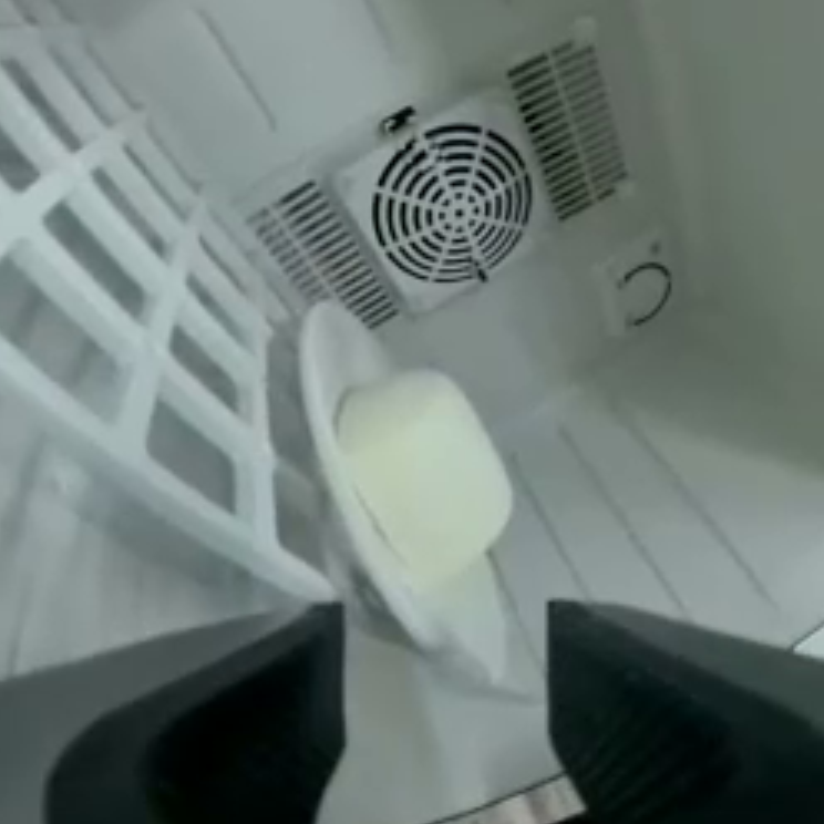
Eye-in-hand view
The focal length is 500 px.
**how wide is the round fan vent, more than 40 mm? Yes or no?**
Yes.

